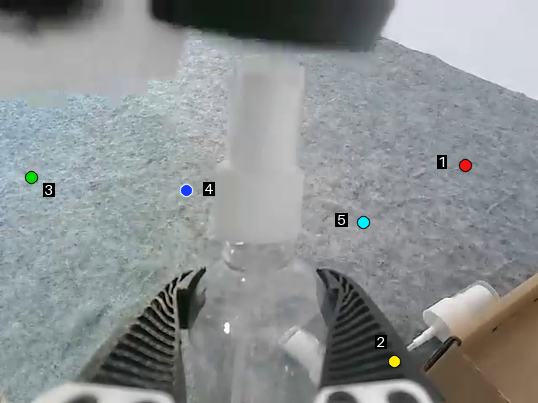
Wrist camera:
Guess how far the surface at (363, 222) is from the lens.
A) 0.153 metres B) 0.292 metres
B) 0.292 metres

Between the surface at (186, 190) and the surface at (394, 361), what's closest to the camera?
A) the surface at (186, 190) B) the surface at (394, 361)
B) the surface at (394, 361)

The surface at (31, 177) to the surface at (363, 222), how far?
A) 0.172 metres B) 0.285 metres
B) 0.285 metres

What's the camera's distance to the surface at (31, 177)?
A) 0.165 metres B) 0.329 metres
B) 0.329 metres

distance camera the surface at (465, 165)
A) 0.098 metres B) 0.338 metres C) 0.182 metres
B) 0.338 metres

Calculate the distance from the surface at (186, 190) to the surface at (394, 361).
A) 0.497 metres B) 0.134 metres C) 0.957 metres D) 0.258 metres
D) 0.258 metres

